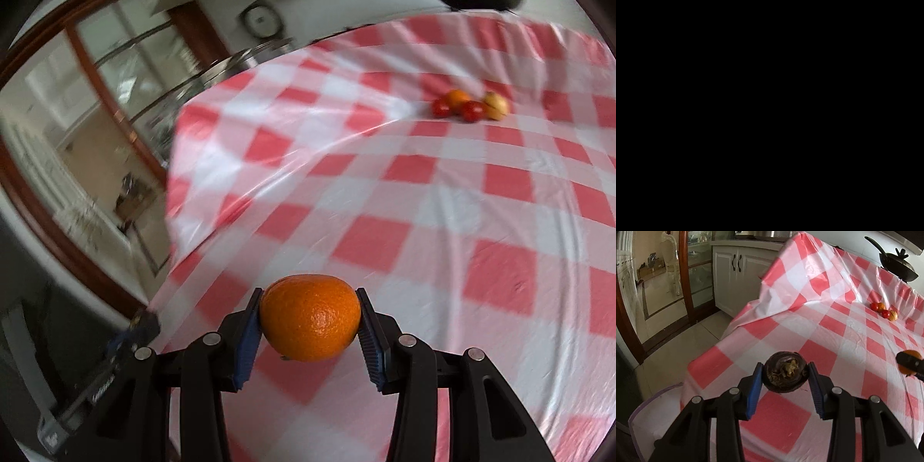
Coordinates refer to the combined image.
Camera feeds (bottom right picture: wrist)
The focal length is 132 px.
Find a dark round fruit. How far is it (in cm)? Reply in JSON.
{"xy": [784, 374], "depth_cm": 10.6}
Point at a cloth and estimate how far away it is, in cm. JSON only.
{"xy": [829, 329], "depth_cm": 25.6}
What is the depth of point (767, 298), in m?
0.222
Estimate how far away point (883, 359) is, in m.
0.218
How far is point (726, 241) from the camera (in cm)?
72.7
